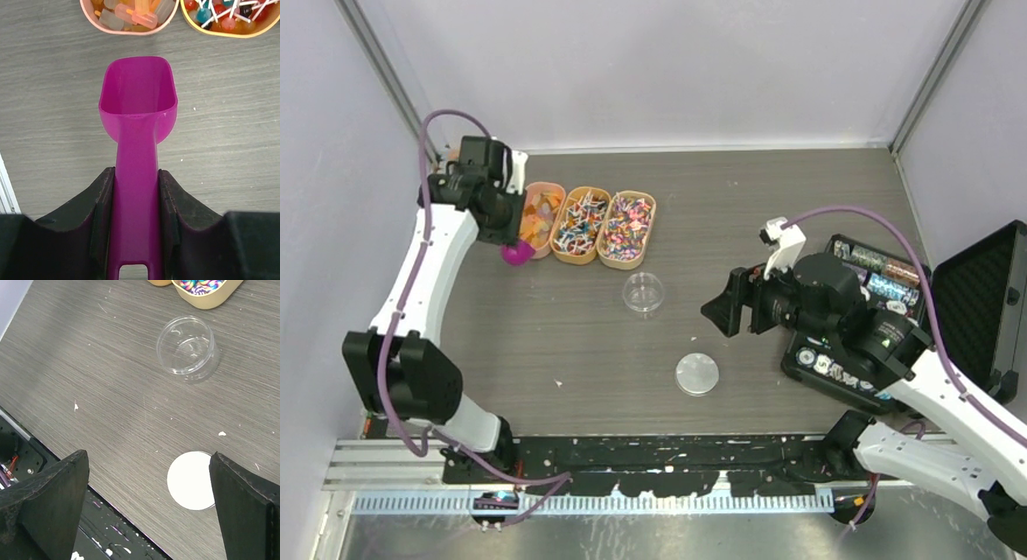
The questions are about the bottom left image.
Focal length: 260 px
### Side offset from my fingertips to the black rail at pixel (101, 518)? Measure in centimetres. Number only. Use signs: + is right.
-8.4

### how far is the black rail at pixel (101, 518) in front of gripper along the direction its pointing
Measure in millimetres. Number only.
75

